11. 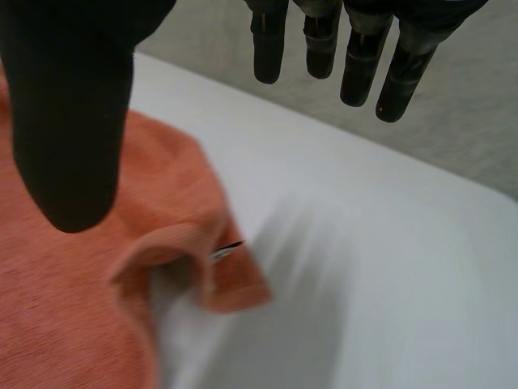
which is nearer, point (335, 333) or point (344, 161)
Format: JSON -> {"value": "point (335, 333)"}
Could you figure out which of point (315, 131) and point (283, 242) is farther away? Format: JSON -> {"value": "point (315, 131)"}
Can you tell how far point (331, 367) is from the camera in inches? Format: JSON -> {"value_in": 8.5}
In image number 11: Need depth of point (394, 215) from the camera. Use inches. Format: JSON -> {"value_in": 15.9}
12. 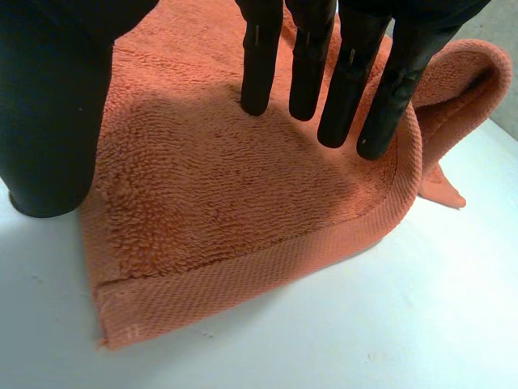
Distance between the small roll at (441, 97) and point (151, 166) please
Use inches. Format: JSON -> {"value_in": 6.1}
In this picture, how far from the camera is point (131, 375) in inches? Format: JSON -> {"value_in": 3.4}
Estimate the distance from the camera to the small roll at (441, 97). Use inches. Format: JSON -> {"value_in": 6.8}
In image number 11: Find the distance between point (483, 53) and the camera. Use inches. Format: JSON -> {"value_in": 20.0}
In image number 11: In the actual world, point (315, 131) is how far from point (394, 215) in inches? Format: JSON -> {"value_in": 9.8}
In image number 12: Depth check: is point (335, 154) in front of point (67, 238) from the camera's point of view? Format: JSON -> {"value": false}
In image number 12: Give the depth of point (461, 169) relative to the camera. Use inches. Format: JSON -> {"value_in": 11.5}
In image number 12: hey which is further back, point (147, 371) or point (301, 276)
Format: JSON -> {"value": "point (301, 276)"}
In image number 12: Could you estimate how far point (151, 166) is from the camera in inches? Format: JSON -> {"value_in": 5.0}
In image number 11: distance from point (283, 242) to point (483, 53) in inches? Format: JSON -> {"value_in": 18.9}
